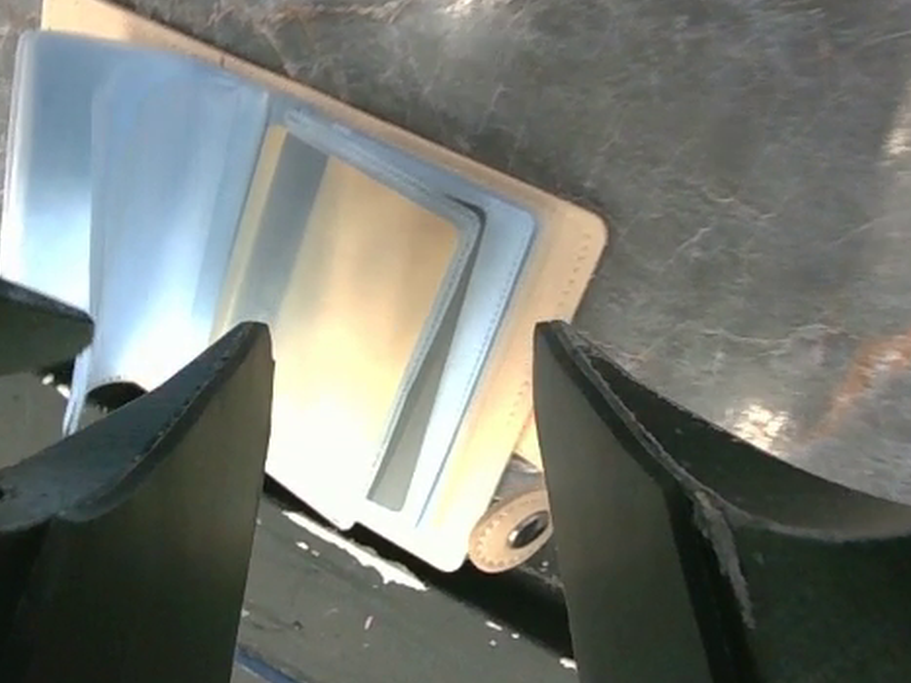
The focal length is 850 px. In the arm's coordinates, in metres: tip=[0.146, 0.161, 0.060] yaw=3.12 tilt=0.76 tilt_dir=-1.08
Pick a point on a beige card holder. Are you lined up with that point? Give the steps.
Beige card holder: pixel (570, 239)
Spot straight below the gripper: (493, 270)
Gap right in the picture: about 0.018 m
Gap up in the picture: about 0.009 m
Picture right, in the arm's axes = (cos(yaw), sin(yaw)) = (cos(3.12), sin(3.12)) = (-1.000, 0.022)
Picture up, in the arm's axes = (-sin(yaw), cos(yaw)) = (-0.022, -1.000)
Move = gap right * picture right + gap up * picture up = 0.018 * (-1.000, 0.022) + 0.009 * (-0.022, -1.000) = (-0.018, -0.009) m
New position = tip + move = (0.146, 0.161) + (-0.018, -0.009) = (0.128, 0.152) m
Length of the move = sqrt((-0.018)^2 + (-0.009)^2) = 0.02012 m
Lined up (within 0.02 m)? 0.02012 >= 0.02, so no
